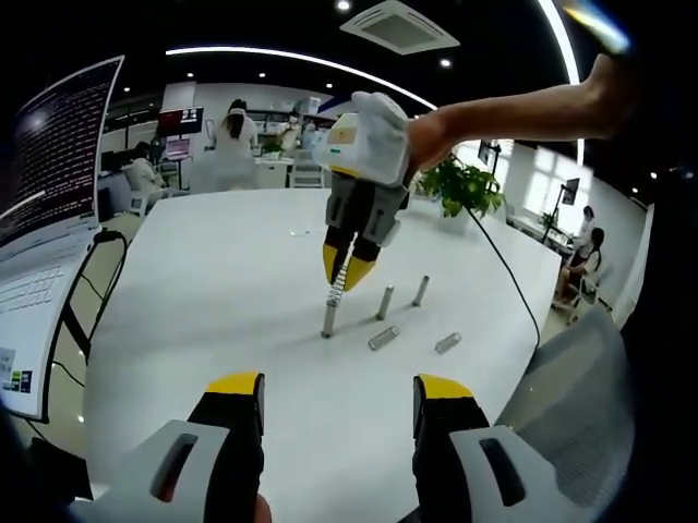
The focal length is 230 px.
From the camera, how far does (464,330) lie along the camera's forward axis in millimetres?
350

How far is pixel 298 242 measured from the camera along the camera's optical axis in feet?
1.798

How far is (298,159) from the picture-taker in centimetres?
276.4

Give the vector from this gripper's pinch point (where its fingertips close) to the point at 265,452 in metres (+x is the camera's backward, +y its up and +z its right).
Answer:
(-0.038, -0.106, -0.074)

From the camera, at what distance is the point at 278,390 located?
218 millimetres

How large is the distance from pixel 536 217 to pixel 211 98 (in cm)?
780.4

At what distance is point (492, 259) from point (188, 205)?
3.771ft

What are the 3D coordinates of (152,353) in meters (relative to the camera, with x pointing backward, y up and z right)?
(-0.205, -0.104, -0.243)

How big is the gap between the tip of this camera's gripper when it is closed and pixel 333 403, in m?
0.130

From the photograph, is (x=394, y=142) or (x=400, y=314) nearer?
(x=394, y=142)

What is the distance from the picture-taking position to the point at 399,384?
0.248 metres

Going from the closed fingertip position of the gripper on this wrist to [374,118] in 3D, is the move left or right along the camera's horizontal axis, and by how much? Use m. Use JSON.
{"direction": "right", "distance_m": 0.020}

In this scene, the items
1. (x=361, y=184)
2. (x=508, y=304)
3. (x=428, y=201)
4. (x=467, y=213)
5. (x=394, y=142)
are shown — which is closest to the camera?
(x=394, y=142)

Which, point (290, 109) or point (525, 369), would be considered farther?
point (290, 109)

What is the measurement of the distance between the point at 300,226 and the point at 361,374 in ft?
1.598

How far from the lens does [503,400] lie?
22.4cm

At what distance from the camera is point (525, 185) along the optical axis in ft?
12.298

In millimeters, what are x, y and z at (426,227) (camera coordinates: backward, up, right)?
(-874, 181, 337)

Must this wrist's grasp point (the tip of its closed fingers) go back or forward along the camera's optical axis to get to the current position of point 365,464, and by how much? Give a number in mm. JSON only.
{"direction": "forward", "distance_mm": 43}

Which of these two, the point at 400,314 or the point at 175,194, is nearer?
the point at 400,314

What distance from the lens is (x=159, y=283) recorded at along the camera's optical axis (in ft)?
1.050

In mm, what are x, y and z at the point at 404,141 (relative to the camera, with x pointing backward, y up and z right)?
(-152, 100, 47)

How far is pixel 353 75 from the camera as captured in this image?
3865mm

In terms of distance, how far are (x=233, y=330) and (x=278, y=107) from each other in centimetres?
597.3

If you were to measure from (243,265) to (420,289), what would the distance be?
13.06 inches

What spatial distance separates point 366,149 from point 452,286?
1.365 feet

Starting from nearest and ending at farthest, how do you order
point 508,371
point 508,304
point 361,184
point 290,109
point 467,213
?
1. point 361,184
2. point 508,371
3. point 508,304
4. point 467,213
5. point 290,109
